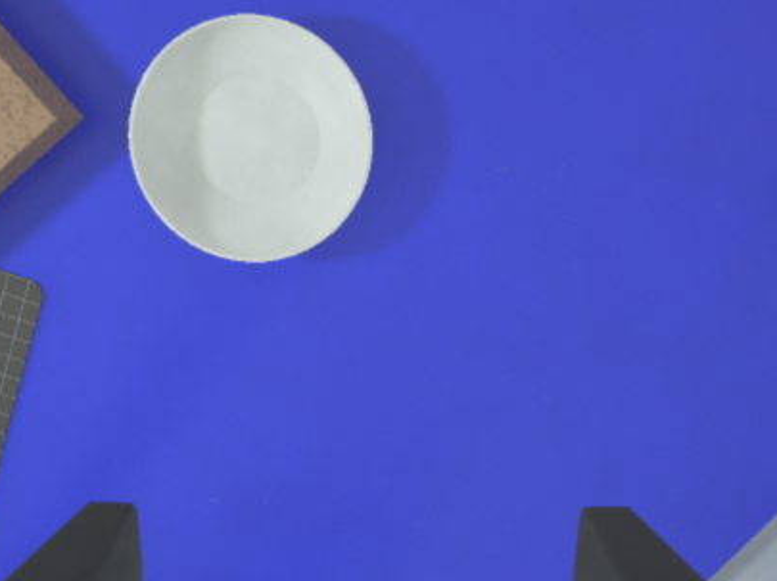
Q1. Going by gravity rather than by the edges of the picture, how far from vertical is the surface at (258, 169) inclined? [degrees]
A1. Around 90 degrees

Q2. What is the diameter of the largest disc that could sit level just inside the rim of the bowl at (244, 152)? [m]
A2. Around 0.13 m

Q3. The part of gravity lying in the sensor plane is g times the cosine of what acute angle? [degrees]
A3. Around 76 degrees

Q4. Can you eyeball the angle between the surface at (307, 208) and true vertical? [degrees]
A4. Around 51 degrees

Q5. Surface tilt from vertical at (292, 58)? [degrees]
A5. Around 50 degrees

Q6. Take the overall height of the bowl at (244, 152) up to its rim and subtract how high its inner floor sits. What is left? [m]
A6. Around 0.03 m

